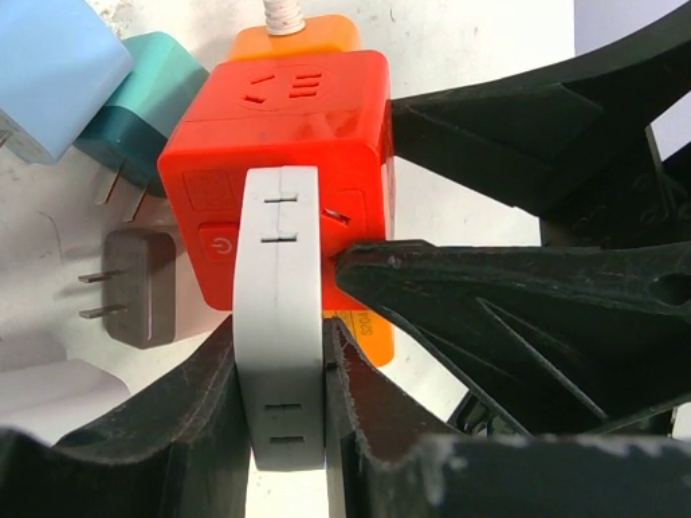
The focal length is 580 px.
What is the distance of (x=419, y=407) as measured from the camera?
8.8 centimetres

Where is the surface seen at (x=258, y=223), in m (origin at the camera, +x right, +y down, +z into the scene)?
(-0.019, -0.008, 0.125)

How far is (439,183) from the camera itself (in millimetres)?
412

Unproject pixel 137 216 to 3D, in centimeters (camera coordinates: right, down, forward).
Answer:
(-8.0, -1.6, 21.9)

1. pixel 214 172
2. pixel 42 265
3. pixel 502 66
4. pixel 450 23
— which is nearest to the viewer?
pixel 214 172

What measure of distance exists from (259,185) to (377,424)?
71 millimetres

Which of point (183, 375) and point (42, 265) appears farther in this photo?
point (42, 265)

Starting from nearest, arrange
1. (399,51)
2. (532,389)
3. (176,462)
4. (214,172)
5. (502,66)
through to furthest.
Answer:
(176,462)
(214,172)
(532,389)
(399,51)
(502,66)

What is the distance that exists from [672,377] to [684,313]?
2.3 centimetres

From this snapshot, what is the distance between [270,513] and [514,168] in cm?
22.2

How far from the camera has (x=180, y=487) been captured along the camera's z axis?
7.4 centimetres

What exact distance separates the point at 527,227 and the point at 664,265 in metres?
0.451

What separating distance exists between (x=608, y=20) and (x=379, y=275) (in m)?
0.608

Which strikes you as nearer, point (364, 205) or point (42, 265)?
point (364, 205)

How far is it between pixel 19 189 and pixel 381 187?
120 mm

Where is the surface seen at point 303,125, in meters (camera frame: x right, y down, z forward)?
(-0.011, -0.034, 0.150)

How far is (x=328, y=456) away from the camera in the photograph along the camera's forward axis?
0.413ft

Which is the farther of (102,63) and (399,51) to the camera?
(399,51)

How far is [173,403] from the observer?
87mm

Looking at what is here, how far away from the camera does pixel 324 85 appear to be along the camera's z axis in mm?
167

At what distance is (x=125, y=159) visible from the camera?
19.1 centimetres

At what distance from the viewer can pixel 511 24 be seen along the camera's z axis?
1.553ft

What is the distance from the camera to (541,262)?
0.143 meters
